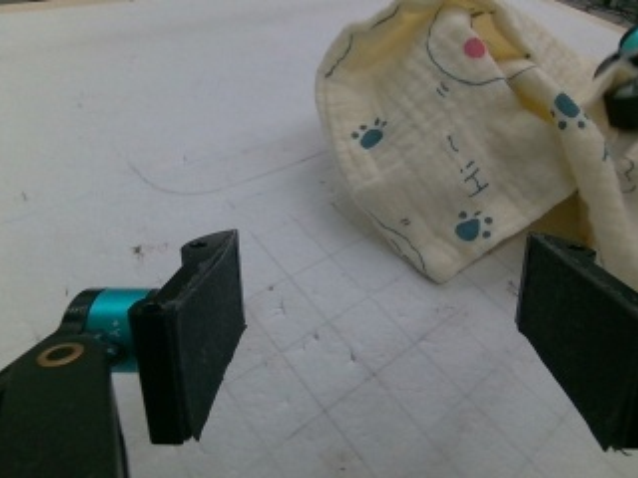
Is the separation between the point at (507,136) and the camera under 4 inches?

no

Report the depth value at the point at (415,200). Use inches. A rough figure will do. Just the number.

7

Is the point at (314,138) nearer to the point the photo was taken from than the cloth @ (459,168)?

no

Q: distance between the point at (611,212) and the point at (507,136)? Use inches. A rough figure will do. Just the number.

2

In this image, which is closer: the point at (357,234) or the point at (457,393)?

point at (457,393)

